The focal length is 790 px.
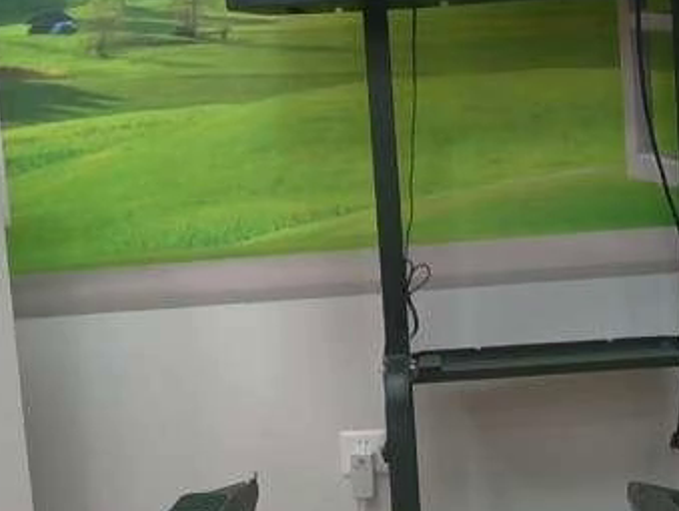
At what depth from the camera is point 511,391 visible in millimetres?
1420

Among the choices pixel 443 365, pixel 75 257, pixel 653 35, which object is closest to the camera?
pixel 443 365

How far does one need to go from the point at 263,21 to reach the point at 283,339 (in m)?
0.586

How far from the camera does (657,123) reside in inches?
54.61

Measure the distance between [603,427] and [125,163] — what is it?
103.1cm

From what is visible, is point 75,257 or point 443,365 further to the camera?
point 75,257

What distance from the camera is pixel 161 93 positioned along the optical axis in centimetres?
152.6

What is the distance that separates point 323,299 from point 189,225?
0.291 metres

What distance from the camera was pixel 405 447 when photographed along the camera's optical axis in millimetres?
1183

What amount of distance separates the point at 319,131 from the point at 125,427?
68.7 centimetres

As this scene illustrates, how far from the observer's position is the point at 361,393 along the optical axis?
1477 mm

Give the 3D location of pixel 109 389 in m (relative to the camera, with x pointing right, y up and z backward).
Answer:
(-0.446, -0.264, -1.552)

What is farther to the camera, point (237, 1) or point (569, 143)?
point (569, 143)

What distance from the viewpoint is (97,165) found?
1.546 meters

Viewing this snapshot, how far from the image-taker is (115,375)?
1.549 metres

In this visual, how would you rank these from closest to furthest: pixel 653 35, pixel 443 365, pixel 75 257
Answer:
pixel 443 365
pixel 653 35
pixel 75 257

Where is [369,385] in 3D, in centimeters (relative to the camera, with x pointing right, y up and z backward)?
(5.8, -24.7, -146.8)

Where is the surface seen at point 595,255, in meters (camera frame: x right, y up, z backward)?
(0.471, 0.000, -1.408)

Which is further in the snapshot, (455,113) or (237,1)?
(455,113)

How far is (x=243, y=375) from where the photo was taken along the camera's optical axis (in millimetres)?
1512

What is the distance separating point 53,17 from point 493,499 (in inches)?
48.62

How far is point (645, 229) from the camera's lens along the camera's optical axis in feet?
4.571

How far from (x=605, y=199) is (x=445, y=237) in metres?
0.300
